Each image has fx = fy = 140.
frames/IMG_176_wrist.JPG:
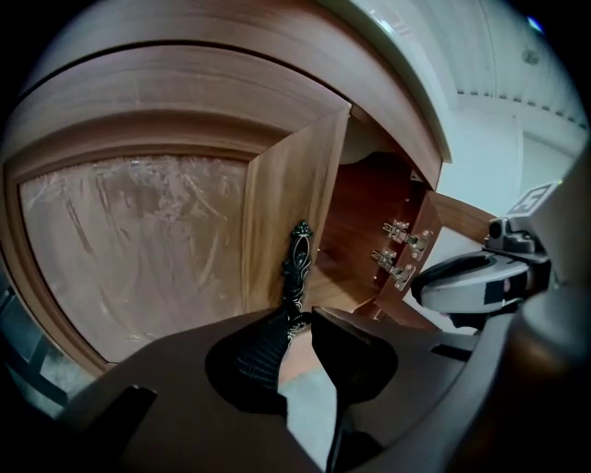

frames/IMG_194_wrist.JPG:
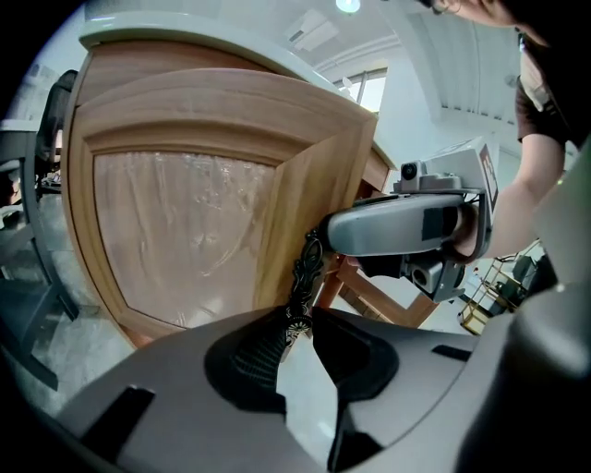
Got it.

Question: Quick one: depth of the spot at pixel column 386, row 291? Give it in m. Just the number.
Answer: 0.330

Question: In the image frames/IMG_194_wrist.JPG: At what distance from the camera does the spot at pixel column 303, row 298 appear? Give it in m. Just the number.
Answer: 0.102

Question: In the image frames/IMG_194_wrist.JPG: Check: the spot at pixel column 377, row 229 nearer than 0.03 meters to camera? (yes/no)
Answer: No.

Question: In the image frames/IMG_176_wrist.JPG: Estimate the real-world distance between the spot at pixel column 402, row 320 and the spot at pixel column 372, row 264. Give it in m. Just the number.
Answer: 0.156

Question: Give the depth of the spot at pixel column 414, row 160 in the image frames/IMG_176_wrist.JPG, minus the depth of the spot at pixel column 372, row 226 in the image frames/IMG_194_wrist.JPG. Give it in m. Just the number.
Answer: 0.054

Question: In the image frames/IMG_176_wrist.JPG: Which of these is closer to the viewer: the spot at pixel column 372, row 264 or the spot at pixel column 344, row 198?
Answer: spot at pixel column 372, row 264

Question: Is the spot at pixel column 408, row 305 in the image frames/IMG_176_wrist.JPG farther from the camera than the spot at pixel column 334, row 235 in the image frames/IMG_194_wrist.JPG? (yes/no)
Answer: Yes.

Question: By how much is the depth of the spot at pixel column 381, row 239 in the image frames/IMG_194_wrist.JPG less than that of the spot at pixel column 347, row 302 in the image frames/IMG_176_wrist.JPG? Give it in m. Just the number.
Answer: 0.206

